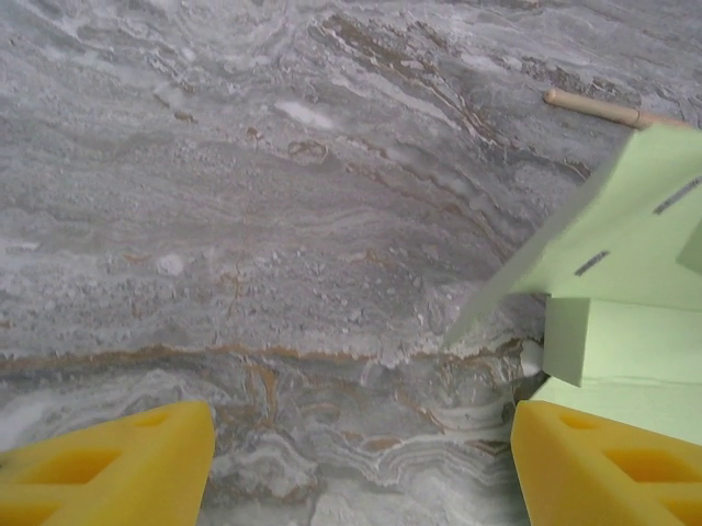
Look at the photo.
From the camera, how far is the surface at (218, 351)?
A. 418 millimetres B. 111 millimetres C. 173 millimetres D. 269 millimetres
C. 173 millimetres
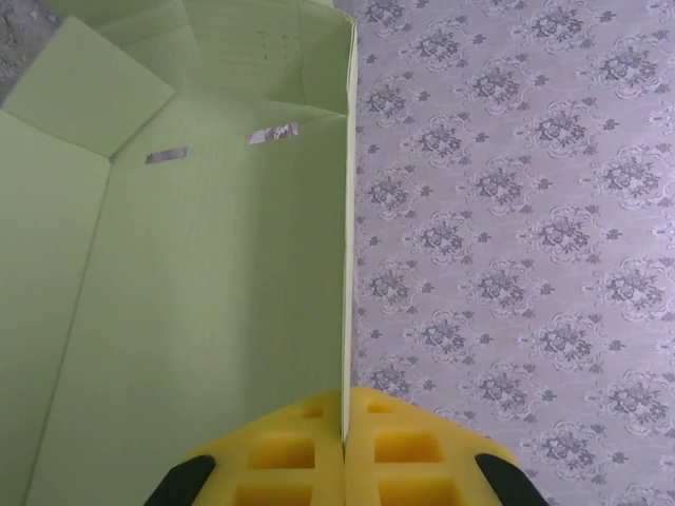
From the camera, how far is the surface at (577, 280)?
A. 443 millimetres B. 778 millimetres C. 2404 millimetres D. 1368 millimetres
A. 443 millimetres
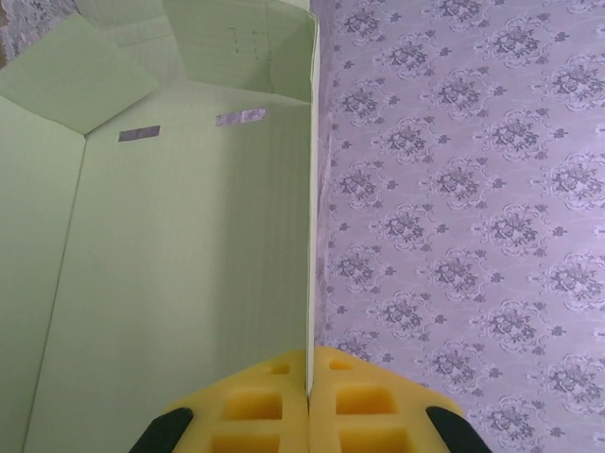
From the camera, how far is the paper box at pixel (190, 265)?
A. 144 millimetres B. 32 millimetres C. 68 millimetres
A. 144 millimetres
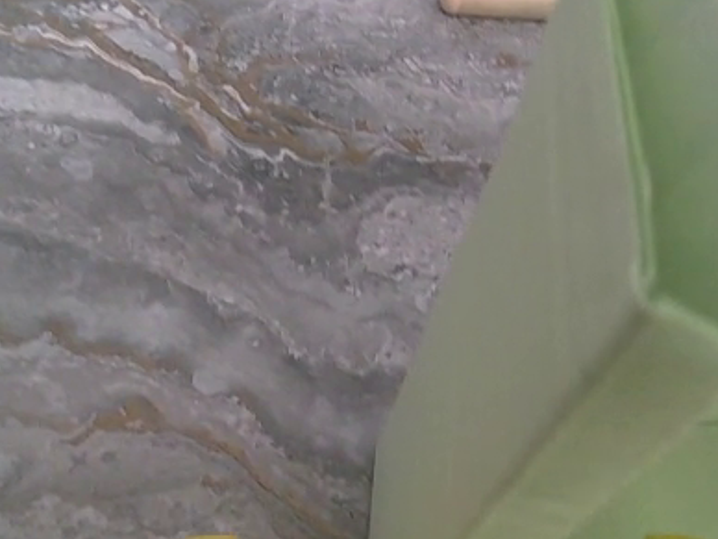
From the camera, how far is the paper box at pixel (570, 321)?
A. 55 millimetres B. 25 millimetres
A. 55 millimetres
